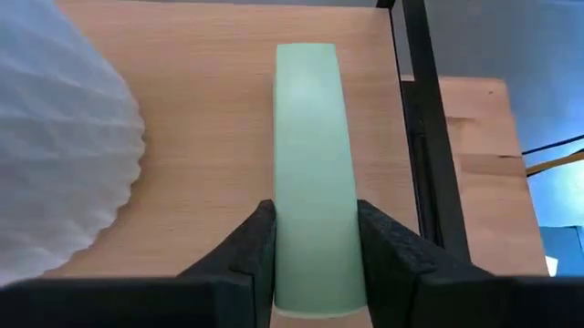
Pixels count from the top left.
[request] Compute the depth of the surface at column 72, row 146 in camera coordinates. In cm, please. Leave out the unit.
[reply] 10.0
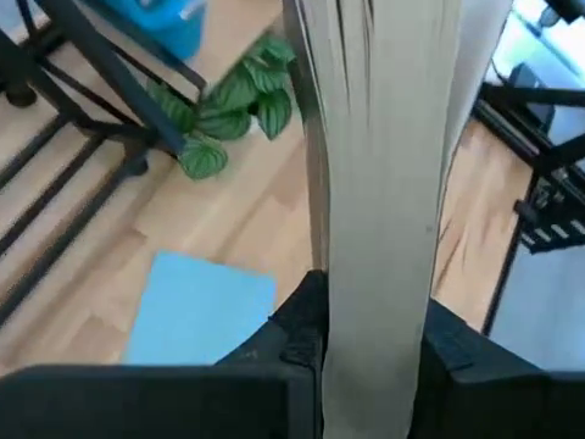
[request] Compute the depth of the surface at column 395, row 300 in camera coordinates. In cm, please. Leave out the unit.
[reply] 7.5
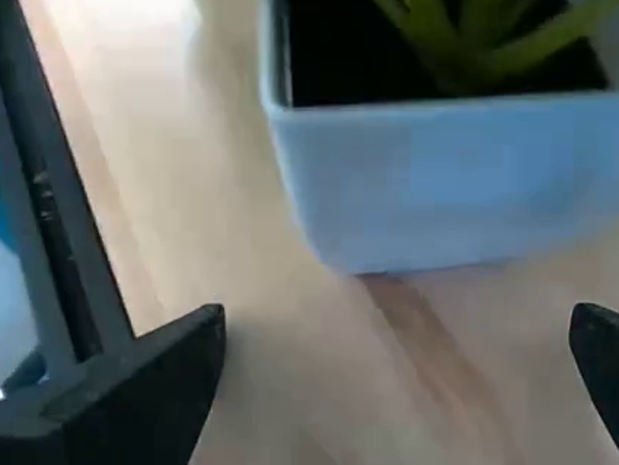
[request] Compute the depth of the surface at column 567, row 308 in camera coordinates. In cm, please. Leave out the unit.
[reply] 11.3
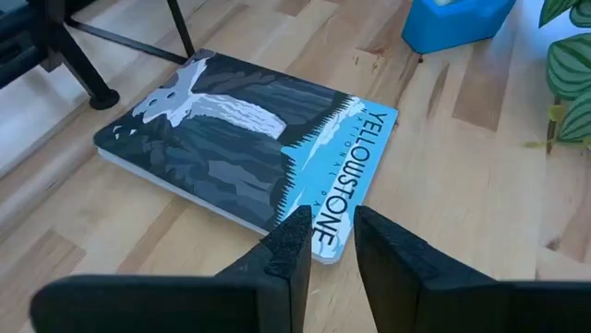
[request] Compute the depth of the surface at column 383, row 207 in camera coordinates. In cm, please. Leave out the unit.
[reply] 24.5
